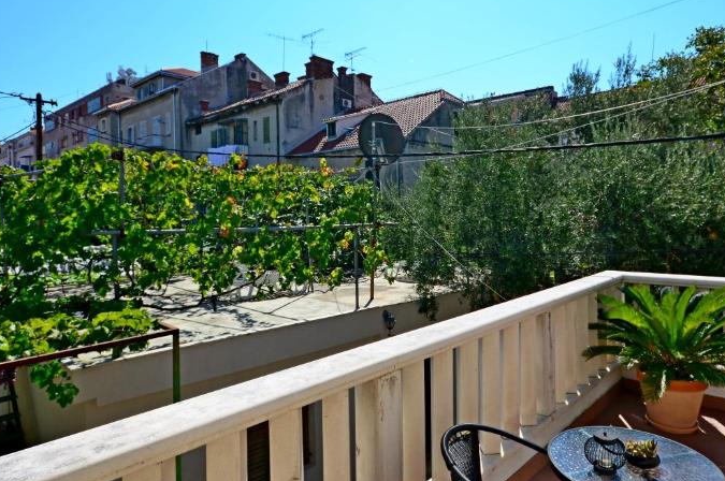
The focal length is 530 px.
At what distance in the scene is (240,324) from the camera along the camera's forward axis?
21.9 ft

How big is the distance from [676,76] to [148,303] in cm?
1040

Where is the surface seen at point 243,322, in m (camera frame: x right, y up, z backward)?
(-1.47, -1.01, -6.78)

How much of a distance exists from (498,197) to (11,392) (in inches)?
265

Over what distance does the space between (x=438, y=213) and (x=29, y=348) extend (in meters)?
6.35

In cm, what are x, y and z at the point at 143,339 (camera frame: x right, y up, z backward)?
(-178, -80, -453)

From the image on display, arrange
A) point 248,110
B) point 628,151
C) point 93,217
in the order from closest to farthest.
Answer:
point 93,217 < point 628,151 < point 248,110

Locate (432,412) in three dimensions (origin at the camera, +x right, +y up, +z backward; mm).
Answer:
(272, -656, -2057)

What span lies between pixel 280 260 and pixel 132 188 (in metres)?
2.30

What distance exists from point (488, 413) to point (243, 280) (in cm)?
717

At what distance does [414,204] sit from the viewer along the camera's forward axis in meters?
9.80

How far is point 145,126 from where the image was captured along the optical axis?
1176 inches

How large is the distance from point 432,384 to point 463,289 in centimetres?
711

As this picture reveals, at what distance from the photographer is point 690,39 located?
13.7 m

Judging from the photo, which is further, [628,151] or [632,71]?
[632,71]

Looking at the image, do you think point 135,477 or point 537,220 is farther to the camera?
point 537,220

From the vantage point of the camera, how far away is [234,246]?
7.49 m

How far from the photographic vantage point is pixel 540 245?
313 inches

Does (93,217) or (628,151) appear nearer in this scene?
(93,217)

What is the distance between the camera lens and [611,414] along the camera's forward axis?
3.38 m

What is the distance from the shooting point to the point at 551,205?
7880mm

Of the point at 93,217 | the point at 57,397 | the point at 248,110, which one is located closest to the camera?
the point at 57,397

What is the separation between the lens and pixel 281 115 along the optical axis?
23.1m
